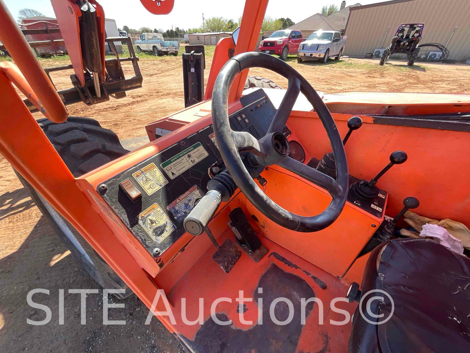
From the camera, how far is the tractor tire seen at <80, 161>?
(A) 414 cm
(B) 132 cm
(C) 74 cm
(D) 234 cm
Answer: (B) 132 cm
